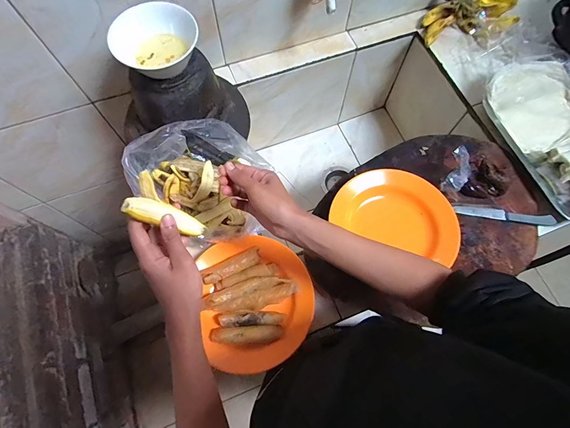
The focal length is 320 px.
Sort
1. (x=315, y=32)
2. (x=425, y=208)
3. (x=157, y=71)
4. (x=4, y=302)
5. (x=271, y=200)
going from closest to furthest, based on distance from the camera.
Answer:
(x=271, y=200) → (x=157, y=71) → (x=425, y=208) → (x=315, y=32) → (x=4, y=302)

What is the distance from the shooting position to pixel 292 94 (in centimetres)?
82.7

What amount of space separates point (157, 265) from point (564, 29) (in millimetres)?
939

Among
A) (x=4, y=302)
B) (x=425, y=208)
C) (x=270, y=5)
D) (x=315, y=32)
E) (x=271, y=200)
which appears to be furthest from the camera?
(x=4, y=302)

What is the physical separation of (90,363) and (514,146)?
4.151 ft

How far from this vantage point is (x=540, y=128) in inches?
26.18

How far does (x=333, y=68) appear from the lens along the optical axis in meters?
0.790

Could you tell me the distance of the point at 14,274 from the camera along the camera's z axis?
33.95 inches

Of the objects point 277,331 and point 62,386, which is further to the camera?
point 62,386

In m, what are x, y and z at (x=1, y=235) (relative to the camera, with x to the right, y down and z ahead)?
(-0.797, 0.060, 0.914)

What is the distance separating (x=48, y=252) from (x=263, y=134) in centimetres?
75.4

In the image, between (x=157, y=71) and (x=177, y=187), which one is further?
(x=177, y=187)

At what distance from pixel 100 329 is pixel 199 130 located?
37.12 inches

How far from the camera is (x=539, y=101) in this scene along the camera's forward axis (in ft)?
2.116

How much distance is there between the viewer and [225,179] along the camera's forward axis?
0.417m

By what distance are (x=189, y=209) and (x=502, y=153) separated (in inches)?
24.02

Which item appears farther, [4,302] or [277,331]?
[4,302]

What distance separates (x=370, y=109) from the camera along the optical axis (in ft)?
3.306

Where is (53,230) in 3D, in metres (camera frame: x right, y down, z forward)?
(-0.760, 0.054, 1.066)

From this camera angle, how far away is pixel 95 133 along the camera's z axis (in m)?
0.778

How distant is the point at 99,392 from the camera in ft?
3.309

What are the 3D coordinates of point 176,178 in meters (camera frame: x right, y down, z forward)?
(-0.196, -0.065, 0.590)

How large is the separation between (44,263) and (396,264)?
1019 mm
